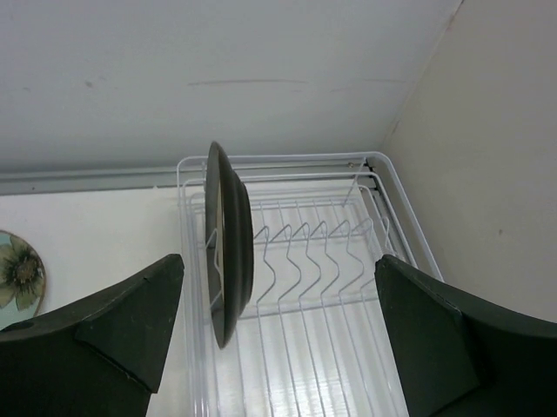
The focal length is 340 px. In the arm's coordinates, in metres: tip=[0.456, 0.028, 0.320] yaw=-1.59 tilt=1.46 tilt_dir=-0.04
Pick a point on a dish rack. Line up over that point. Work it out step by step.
Dish rack: pixel (308, 352)
Spot straight below the gripper: (241, 382)
Gap right in the picture ≈ 0.086 m
Gap up in the picture ≈ 0.037 m
Picture right, in the arm's axes = (cos(yaw), sin(yaw)) = (cos(-1.59), sin(-1.59)) = (-0.019, -1.000)
Picture up, in the arm's axes = (-sin(yaw), cos(yaw)) = (1.000, -0.019)
Move = gap right × picture right + gap up × picture up = 0.086 × (-0.019, -1.000) + 0.037 × (1.000, -0.019) = (0.035, -0.087) m
New position = tip + move = (0.456, 0.028) + (0.035, -0.087) = (0.491, -0.059) m
Length of the move = √(0.035² + (-0.087)²) = 0.094 m
Lined up already (within 0.02 m)? 0.094 ≥ 0.02, so no
